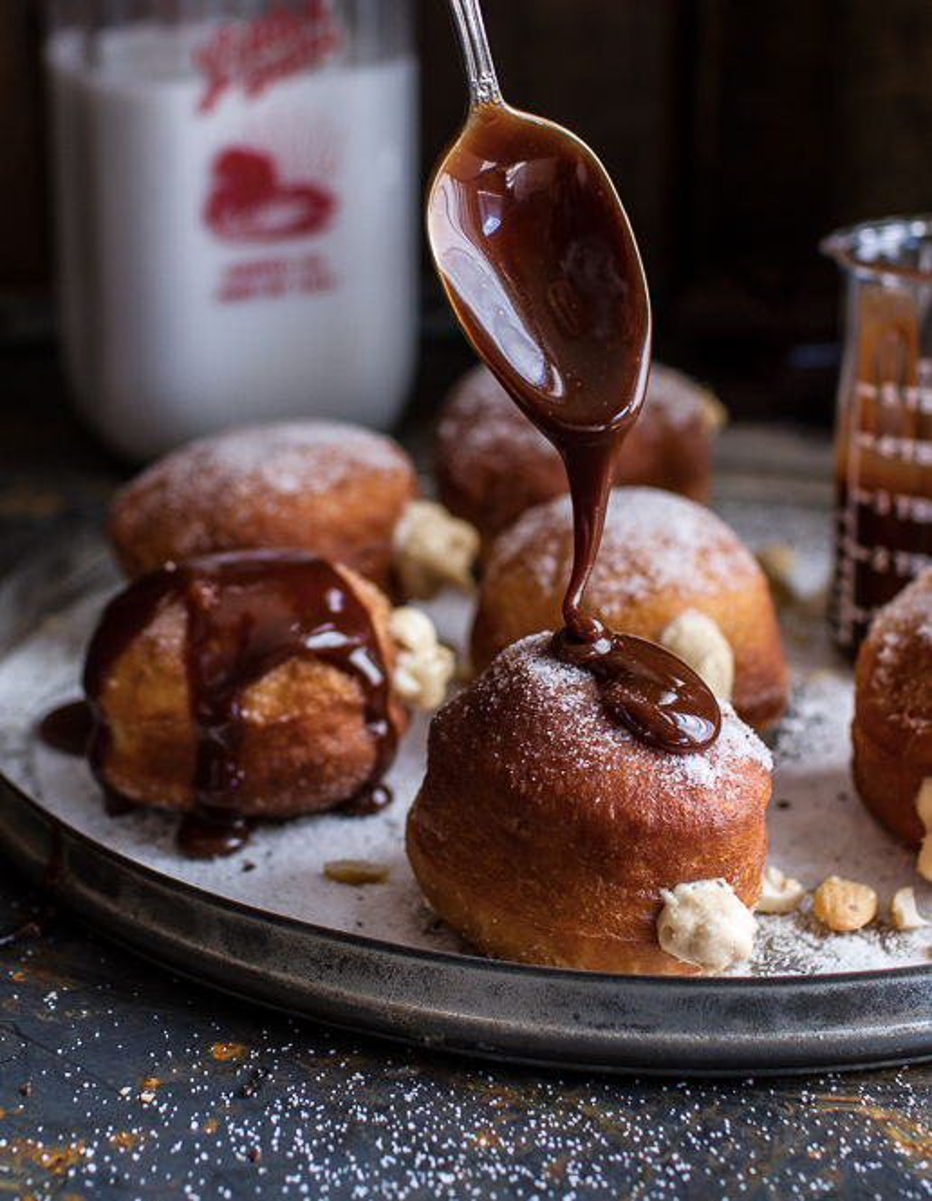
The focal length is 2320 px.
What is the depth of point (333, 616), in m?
0.535
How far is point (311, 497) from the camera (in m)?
0.638
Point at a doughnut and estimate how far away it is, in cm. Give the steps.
Position in the image: (577, 819)
Edge pixels: (421, 790), (761, 855)
Size in pixels = sqrt((761 - 421)^2 + (855 - 790)^2) = 346 px
Real size ≈ 7.0 cm
Distance from the camera = focal length * real size / size in pixels = 2320 * 7.0 / 346 = 46.9 cm
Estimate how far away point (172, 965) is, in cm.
48.5
